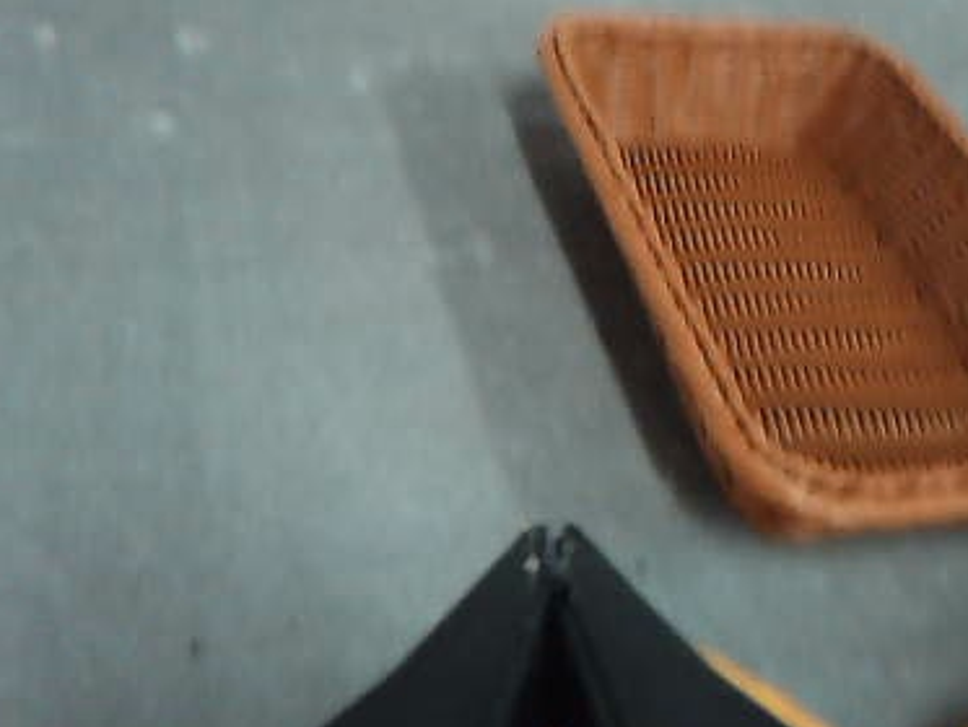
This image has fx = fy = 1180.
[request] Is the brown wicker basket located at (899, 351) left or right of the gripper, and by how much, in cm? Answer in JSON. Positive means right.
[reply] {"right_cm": 15.2}
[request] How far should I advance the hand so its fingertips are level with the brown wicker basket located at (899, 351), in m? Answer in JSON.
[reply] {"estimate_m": 0.364}
